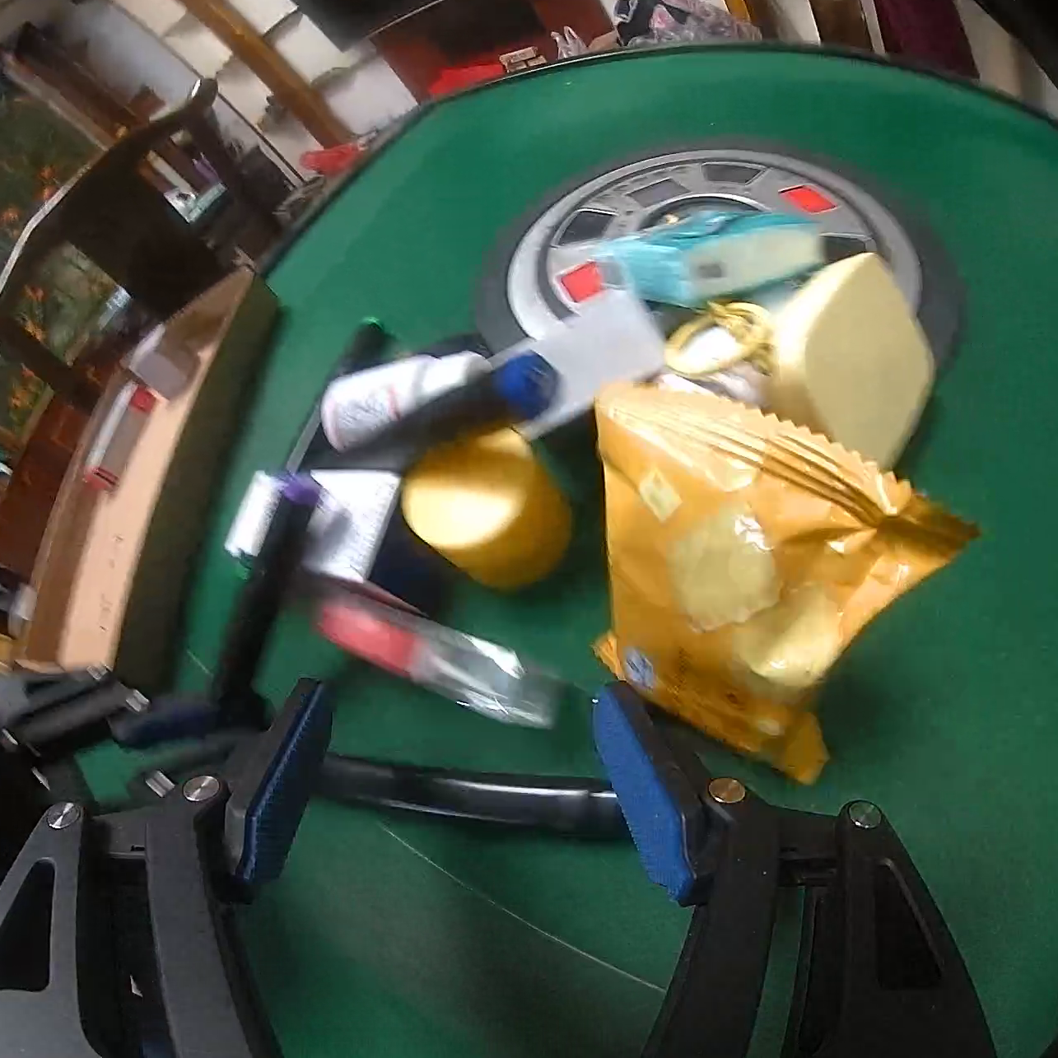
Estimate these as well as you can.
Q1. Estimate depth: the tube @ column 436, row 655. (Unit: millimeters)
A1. Approximately 132 mm.

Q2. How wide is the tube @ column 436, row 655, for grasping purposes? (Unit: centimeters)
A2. It measures about 1.7 cm.

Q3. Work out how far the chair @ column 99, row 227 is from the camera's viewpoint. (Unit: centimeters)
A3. 35.7 cm or so.

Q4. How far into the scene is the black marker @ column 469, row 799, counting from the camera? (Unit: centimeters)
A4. Roughly 12.2 cm from the viewpoint.

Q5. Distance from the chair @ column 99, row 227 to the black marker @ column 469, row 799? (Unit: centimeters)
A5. I'd say 62.6 cm.

